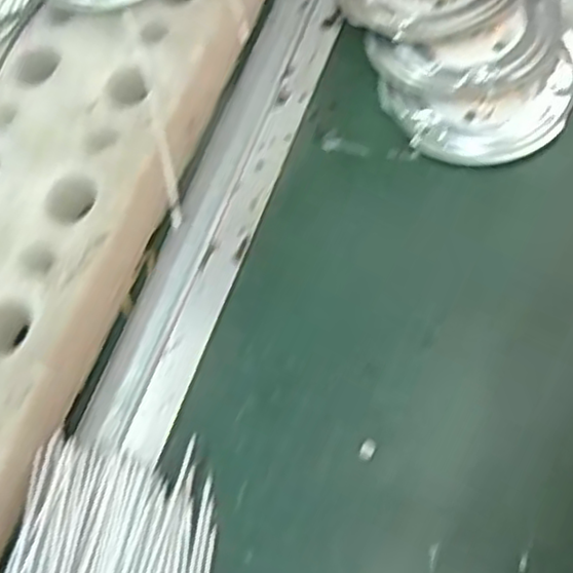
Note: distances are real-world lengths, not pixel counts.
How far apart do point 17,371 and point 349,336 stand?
15.3 centimetres

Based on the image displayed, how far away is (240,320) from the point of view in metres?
0.35

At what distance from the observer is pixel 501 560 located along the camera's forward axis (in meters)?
0.29

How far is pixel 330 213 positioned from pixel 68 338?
0.459ft

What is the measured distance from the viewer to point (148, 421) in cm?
34.3

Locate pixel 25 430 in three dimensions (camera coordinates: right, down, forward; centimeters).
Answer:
(-11.2, 6.3, 32.5)

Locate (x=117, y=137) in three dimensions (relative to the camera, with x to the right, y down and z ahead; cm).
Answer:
(-8.5, -7.8, 37.0)

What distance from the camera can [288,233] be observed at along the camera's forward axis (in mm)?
360

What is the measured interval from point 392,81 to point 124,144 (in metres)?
0.15

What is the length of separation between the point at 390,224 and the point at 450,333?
6.5 centimetres

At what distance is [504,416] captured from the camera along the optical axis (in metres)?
0.31

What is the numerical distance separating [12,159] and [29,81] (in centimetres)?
5.0

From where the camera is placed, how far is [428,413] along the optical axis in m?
0.31

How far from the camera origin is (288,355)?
33.8 cm

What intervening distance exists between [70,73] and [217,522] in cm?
24.8

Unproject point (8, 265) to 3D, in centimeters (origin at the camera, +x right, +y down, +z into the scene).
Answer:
(-13.2, -1.1, 35.5)

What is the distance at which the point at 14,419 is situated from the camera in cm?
32.6

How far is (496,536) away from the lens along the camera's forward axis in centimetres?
29.2
